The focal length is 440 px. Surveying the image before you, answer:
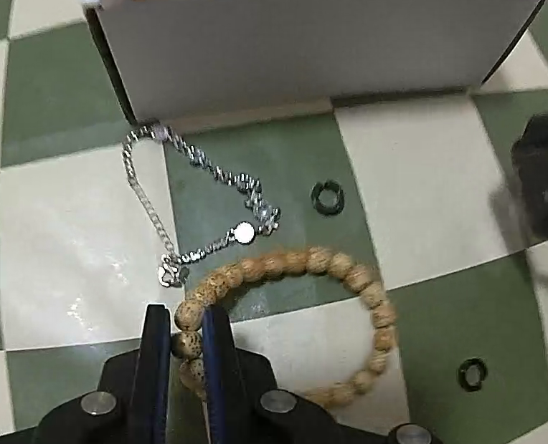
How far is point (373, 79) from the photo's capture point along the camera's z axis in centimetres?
18.2

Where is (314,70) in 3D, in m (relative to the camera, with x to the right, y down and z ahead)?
(0.018, -0.059, 0.167)

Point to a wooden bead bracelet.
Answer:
[351,271]

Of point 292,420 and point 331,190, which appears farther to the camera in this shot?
point 331,190

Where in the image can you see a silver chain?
(222, 173)

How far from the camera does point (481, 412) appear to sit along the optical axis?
158 millimetres

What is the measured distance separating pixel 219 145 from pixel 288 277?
61 mm

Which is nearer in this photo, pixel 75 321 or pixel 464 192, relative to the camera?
pixel 75 321

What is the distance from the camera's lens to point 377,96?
0.643ft

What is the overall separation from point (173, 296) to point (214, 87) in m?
0.082

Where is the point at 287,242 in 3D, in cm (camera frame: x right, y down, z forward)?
(0.5, 0.8, 17.1)

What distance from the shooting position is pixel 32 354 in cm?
14.5

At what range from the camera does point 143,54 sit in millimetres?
137

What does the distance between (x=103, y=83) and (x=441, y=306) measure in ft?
0.581

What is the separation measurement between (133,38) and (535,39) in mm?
243

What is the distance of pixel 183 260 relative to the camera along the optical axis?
16.3cm

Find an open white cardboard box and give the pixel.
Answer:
(293, 51)

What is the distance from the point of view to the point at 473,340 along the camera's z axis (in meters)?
0.167

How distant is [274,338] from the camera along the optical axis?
0.159 meters
